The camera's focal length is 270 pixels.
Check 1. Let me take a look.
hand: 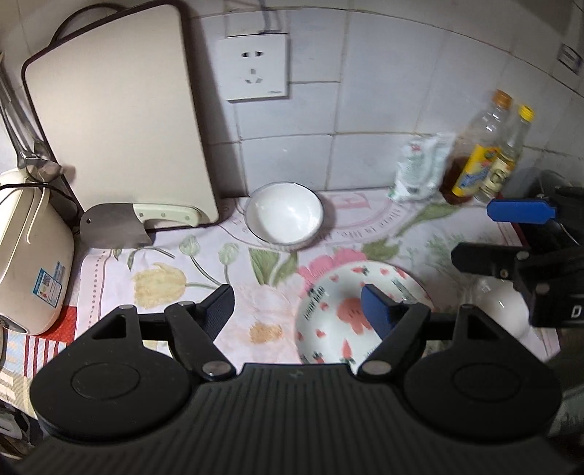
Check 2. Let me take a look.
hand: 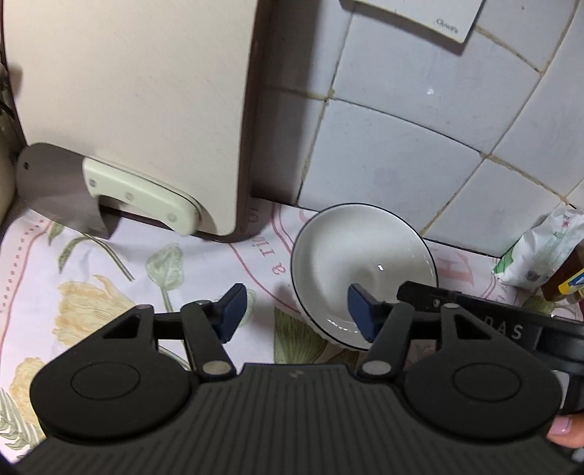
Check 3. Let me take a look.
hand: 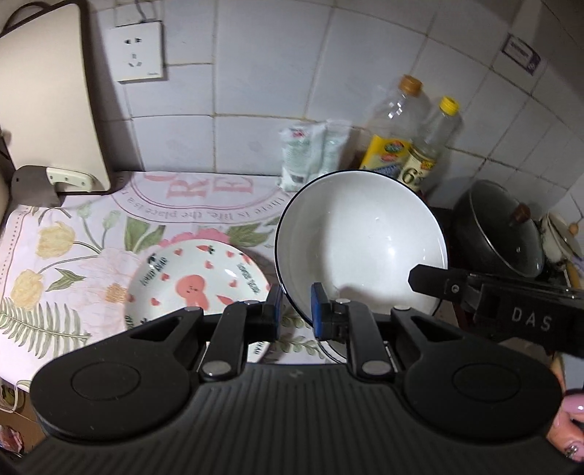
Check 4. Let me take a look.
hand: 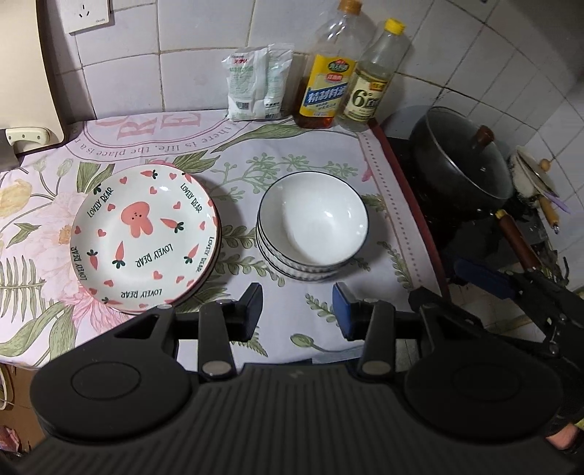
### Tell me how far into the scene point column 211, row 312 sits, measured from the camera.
9.4 centimetres

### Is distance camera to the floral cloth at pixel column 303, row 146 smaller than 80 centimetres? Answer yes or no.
Yes

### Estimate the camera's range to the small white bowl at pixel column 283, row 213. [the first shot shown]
45.4 centimetres

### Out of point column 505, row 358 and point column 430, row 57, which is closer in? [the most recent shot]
Point column 505, row 358

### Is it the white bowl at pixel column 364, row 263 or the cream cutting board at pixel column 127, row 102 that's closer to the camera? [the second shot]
The cream cutting board

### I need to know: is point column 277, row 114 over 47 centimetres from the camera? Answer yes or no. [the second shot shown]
No

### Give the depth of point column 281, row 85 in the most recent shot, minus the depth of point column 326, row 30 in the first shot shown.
15.3 centimetres

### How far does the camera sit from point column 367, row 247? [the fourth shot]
40.4 centimetres

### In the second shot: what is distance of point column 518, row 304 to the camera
25.7 centimetres

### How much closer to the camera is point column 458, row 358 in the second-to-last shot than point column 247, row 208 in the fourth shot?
33.1 centimetres

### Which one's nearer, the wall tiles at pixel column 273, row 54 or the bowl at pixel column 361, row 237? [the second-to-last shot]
The bowl

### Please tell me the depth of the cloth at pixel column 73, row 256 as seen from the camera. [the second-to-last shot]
34.8 centimetres

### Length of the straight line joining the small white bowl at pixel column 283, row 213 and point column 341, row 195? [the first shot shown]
12.6 centimetres

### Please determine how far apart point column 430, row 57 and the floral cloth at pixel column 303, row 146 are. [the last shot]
33.7 centimetres

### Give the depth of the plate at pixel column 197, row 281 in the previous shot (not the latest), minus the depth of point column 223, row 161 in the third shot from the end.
17.8 centimetres

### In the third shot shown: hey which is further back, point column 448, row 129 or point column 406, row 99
Point column 448, row 129

